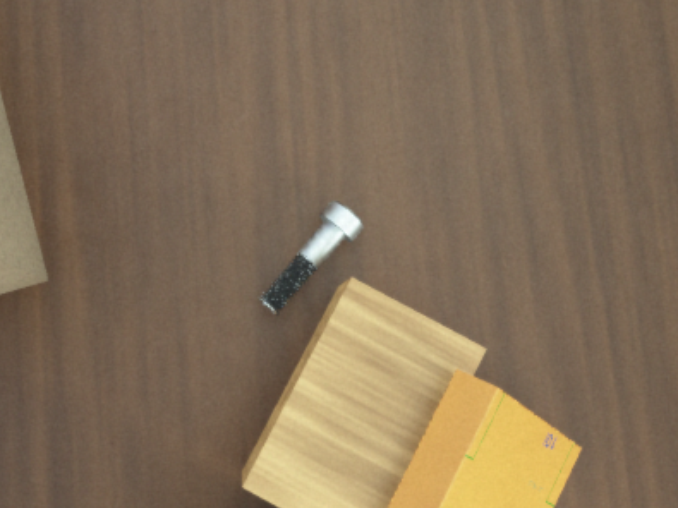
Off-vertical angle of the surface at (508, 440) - 42°
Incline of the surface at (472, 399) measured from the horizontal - 42°
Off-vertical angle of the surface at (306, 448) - 90°
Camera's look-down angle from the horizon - 82°
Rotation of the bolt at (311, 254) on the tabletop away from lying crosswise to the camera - 50°
